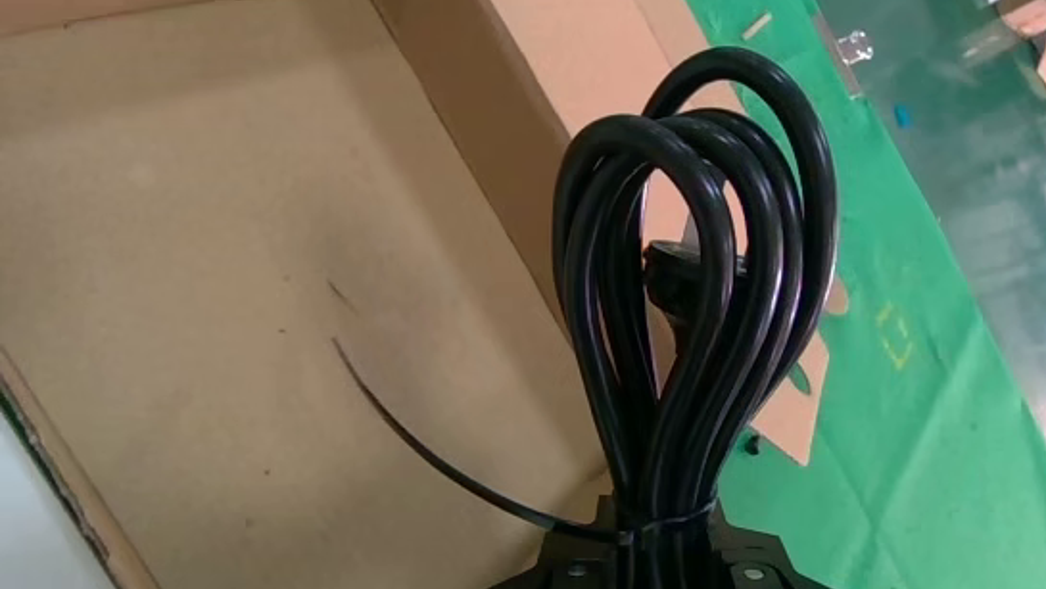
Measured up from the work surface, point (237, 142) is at 0 mm.
